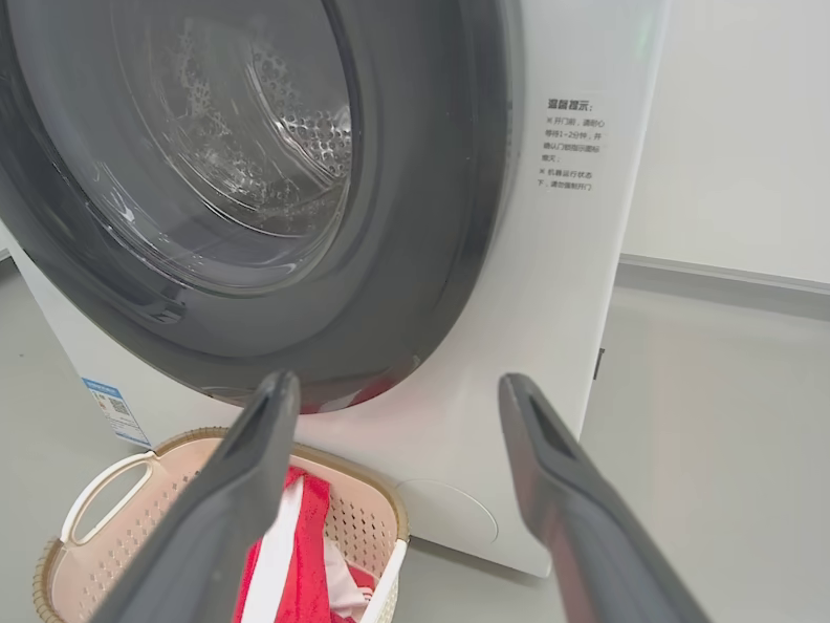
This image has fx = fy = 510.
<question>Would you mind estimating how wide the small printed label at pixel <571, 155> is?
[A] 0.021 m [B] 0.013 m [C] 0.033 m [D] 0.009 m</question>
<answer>[C] 0.033 m</answer>
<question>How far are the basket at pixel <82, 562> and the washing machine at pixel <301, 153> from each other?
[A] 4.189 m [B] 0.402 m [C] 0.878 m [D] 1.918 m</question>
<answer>[B] 0.402 m</answer>
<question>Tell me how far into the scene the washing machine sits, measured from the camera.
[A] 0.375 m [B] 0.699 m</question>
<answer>[A] 0.375 m</answer>
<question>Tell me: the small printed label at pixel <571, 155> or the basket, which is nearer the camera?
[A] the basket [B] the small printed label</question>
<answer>[B] the small printed label</answer>
